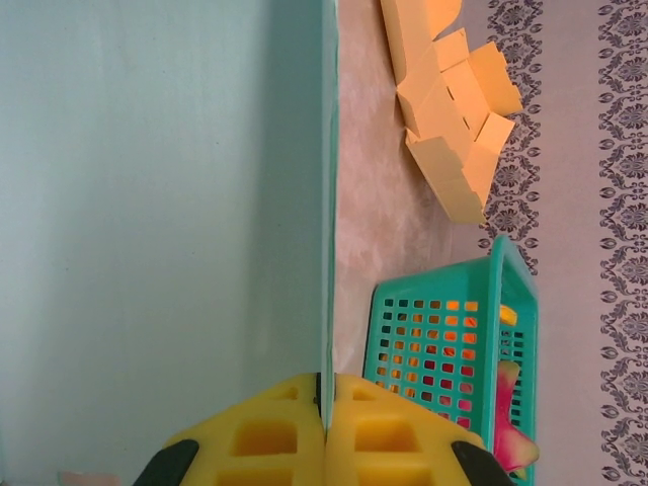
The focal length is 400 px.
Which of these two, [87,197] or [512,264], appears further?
[512,264]

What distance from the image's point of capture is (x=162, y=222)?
16.0 cm

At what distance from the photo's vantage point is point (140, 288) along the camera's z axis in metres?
0.154

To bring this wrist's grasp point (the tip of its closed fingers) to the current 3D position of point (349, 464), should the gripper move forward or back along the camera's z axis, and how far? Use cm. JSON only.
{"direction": "back", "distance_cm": 3.6}

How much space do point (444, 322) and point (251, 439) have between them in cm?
22.7

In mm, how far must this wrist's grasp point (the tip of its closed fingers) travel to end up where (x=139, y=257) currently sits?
99

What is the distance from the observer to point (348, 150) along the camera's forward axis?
0.303m

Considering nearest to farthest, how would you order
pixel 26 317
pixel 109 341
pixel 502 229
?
1. pixel 26 317
2. pixel 109 341
3. pixel 502 229

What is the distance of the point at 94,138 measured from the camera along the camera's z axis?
139 millimetres

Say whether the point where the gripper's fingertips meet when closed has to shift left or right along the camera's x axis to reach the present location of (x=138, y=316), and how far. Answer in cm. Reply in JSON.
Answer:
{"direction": "left", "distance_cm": 7.3}

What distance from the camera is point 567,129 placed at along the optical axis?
0.488 metres

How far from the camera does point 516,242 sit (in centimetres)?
49.3

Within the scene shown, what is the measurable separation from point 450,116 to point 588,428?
14.96 inches

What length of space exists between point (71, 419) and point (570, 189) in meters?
0.526

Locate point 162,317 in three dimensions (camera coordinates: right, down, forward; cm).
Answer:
(-6.6, 2.8, 16.1)

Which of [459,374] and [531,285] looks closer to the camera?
[459,374]

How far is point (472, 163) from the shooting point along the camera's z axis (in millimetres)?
494

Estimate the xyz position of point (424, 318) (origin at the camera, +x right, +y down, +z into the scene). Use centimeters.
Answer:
(7.3, 5.2, 28.9)

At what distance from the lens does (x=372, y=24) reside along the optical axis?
33.8cm

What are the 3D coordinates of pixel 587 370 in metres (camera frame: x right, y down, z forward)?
(0.286, 0.133, 0.427)

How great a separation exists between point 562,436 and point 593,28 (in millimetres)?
492

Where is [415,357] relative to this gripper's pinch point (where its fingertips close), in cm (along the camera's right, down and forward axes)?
(6.5, 4.4, 19.3)

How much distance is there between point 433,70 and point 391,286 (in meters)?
0.293

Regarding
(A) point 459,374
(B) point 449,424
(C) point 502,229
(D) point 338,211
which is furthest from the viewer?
(C) point 502,229

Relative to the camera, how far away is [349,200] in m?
0.304

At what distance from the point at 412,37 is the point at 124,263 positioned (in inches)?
15.12

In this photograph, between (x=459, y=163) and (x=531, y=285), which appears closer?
(x=459, y=163)
